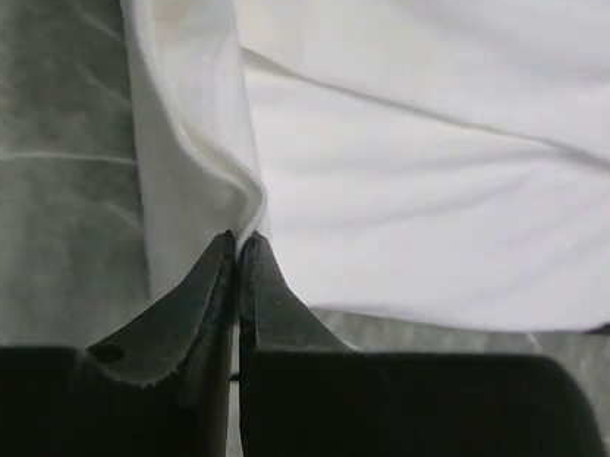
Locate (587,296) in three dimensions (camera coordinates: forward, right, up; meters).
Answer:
(0.361, 0.168, -0.040)

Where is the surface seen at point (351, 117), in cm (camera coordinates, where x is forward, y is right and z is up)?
(25.0, 2.0, 4.8)

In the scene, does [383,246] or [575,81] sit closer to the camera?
[383,246]

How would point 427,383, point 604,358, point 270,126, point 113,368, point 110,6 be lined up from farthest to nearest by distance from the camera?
1. point 604,358
2. point 270,126
3. point 110,6
4. point 113,368
5. point 427,383

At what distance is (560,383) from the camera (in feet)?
0.116

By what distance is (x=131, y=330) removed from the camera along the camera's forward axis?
0.087m

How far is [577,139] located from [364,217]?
138 mm

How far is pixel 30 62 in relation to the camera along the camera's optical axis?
0.184 meters

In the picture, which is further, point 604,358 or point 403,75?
point 604,358

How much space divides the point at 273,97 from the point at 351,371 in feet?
0.674

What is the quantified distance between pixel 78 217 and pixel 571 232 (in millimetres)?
268

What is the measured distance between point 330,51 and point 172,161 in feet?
0.318

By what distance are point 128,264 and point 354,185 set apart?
0.104 metres

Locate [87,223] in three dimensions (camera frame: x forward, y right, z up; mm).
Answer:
(209, -81, 2)

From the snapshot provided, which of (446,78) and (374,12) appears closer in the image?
(374,12)

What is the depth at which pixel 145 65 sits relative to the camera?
176mm

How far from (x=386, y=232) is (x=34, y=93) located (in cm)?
16.5

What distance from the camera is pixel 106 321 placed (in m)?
0.223

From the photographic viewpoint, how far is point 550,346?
36.0 cm

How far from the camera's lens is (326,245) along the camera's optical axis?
0.262 m

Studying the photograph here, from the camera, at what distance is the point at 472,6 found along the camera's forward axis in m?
0.264

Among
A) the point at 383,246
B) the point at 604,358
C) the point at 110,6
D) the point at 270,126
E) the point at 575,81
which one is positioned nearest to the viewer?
the point at 110,6

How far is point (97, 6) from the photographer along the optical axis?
18.9 cm
